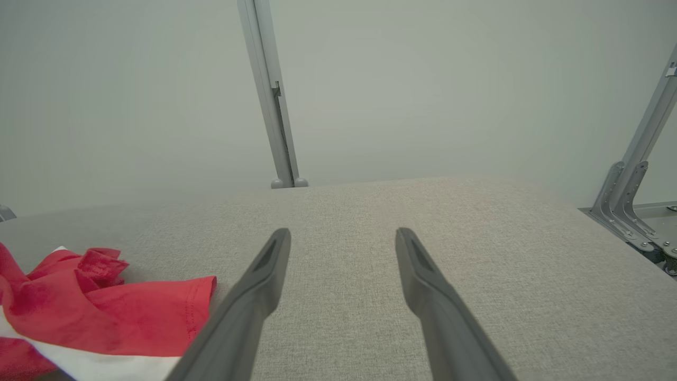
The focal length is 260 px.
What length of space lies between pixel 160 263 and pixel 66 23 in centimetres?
71.5

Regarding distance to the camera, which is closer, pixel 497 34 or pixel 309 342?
pixel 309 342

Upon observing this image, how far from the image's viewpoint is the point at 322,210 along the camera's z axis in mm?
369

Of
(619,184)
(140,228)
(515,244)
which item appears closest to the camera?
(515,244)

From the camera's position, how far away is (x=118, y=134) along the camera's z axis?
706 mm

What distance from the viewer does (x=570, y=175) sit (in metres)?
0.755

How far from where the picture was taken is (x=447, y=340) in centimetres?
6.4

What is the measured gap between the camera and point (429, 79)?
24.76 inches

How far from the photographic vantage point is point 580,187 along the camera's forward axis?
2.550ft

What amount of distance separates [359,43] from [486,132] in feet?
1.331

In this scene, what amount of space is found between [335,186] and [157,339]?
12.28 inches

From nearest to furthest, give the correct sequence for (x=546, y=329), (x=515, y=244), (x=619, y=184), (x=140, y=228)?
(x=546, y=329) → (x=515, y=244) → (x=140, y=228) → (x=619, y=184)

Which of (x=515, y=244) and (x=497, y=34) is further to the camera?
(x=497, y=34)

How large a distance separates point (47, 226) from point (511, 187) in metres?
0.755

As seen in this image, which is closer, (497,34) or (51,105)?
(497,34)

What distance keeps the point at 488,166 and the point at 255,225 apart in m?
0.691

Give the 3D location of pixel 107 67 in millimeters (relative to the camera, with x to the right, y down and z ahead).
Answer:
(-571, -359, 617)

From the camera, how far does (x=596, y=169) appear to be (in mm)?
743

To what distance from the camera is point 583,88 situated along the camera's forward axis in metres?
0.624

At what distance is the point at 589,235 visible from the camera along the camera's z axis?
291 millimetres

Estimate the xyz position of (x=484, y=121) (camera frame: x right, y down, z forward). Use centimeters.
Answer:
(38.4, -24.0, 68.0)

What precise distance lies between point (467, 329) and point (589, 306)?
0.236 metres

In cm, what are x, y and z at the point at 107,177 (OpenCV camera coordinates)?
(-70.7, -11.1, 77.7)
